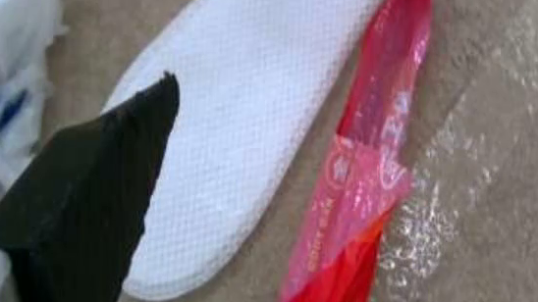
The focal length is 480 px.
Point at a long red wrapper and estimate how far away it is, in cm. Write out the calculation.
Pixel: (360, 171)
Endpoints: (324, 163), (409, 188)
Apparent size = sqrt((409 - 324)^2 + (188 - 163)^2) = 89 px
Physical size ≈ 4.9 cm
Depth = focal length * physical size / apparent size = 480 * 4.9 / 89 = 26.4 cm
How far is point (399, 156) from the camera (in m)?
0.29
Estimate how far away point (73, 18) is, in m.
0.33
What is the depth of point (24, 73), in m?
0.29
